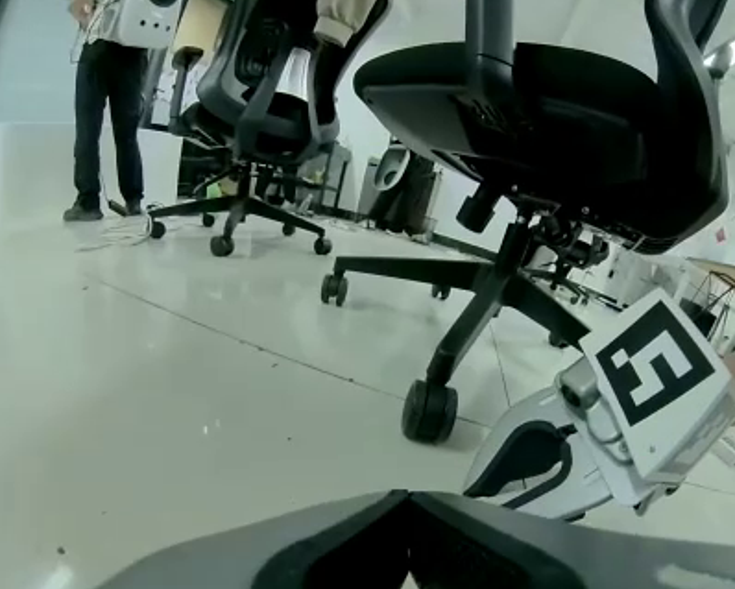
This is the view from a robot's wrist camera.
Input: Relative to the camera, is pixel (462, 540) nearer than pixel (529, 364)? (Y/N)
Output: Y
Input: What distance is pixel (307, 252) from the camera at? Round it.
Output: approximately 110 cm
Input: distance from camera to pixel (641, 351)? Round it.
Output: approximately 10 cm
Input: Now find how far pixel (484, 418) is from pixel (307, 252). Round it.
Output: approximately 93 cm
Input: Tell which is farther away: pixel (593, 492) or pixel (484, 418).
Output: pixel (484, 418)
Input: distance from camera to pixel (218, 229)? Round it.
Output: approximately 122 cm
